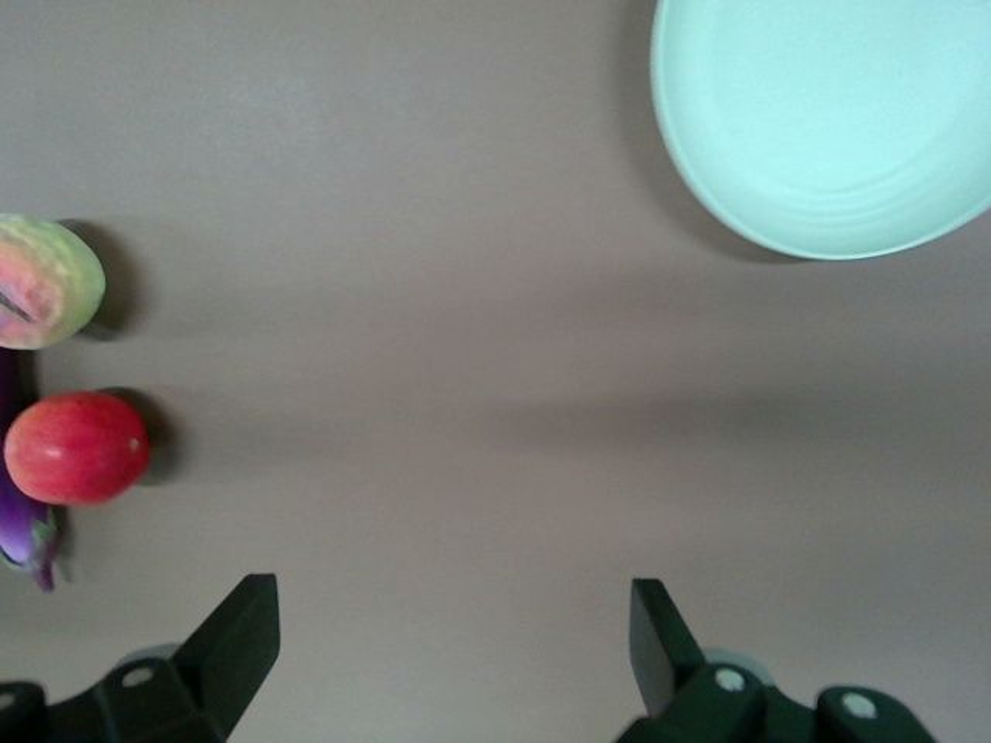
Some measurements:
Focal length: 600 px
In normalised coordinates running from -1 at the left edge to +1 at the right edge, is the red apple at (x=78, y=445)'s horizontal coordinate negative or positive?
negative
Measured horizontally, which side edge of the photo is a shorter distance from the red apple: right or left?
left
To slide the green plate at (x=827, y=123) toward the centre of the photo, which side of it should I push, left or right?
right
